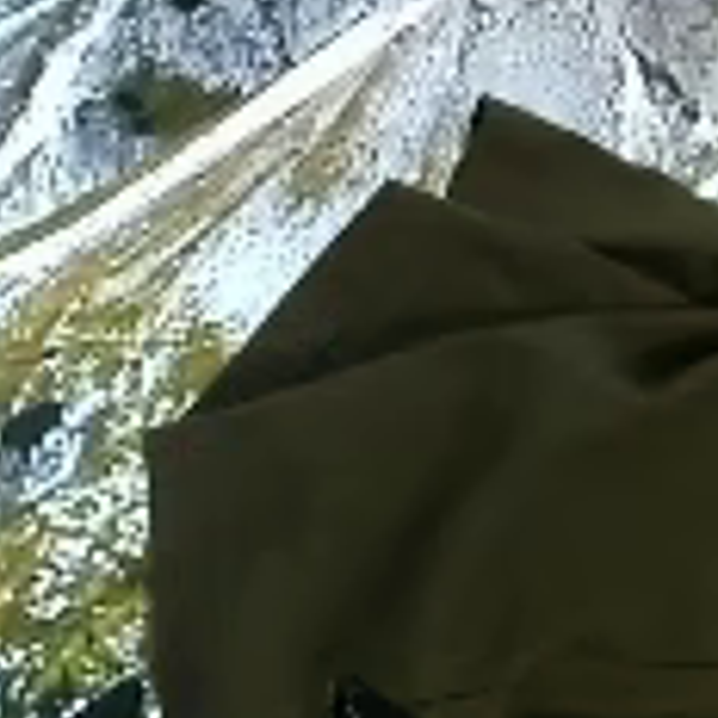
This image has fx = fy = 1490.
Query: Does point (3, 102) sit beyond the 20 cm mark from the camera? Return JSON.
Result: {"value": true}
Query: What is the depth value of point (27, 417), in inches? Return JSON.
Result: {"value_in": 15.2}
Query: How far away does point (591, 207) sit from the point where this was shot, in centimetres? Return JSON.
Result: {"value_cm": 47.6}
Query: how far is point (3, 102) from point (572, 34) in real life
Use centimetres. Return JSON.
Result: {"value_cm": 19.1}
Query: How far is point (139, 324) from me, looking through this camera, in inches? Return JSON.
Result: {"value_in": 16.0}
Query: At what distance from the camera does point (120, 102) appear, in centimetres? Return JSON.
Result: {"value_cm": 41.9}
